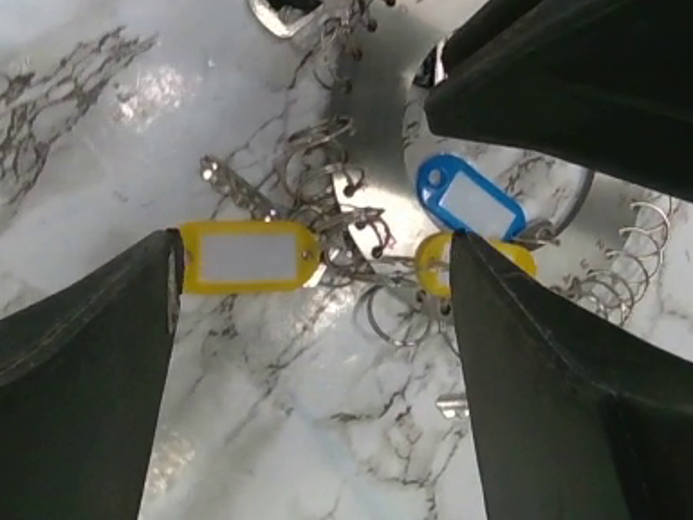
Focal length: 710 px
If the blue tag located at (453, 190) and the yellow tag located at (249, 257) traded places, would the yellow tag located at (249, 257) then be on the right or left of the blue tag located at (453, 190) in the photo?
right
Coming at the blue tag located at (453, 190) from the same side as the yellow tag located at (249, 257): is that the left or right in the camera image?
left
